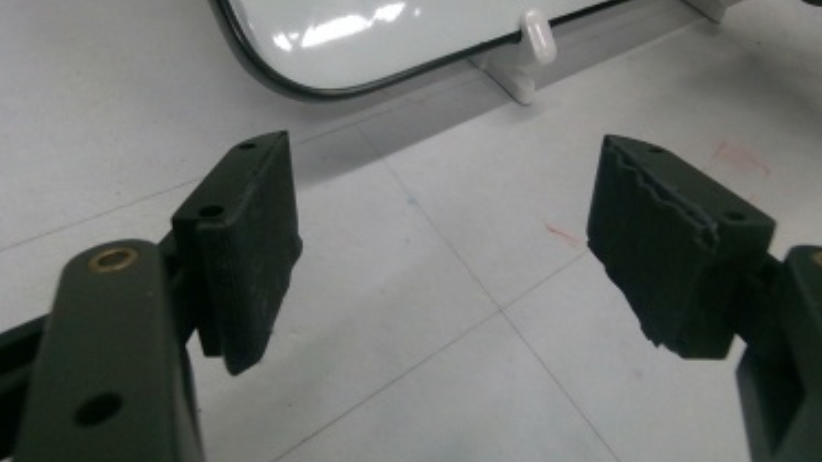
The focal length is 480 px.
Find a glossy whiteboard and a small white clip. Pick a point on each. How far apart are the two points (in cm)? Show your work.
Glossy whiteboard: pixel (348, 16), depth ≈ 15.7 cm
Small white clip: pixel (511, 63), depth ≈ 20.7 cm
Offset in the image plane ≈ 6.4 cm
Depth offset = 20.7 - 15.7 = 5.0 cm
Distance = sqrt(offset in the image plane^2 + depth offset^2) = sqrt(6.4^2 + 5.0^2) = 8.1 cm
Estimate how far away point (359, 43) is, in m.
0.16
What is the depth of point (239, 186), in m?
0.09
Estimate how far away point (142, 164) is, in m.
0.17
